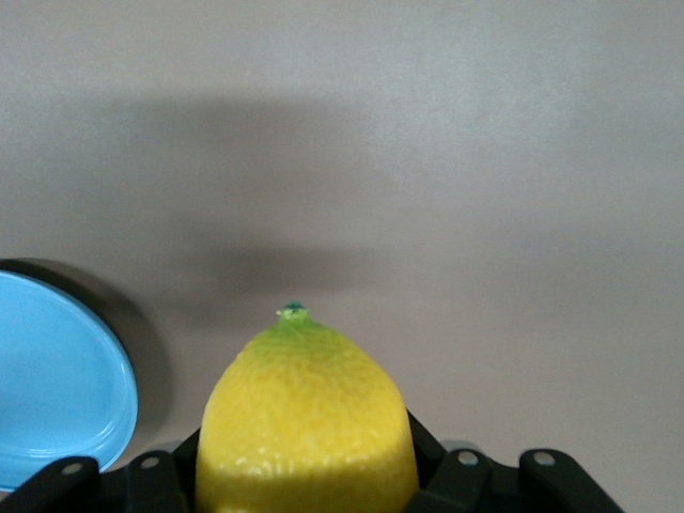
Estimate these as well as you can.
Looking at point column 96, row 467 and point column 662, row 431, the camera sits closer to point column 96, row 467.
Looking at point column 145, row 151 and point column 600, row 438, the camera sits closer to point column 145, row 151.
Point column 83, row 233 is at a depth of 297 millimetres.
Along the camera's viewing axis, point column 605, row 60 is 265 millimetres out.
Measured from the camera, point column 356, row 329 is 327 millimetres away.
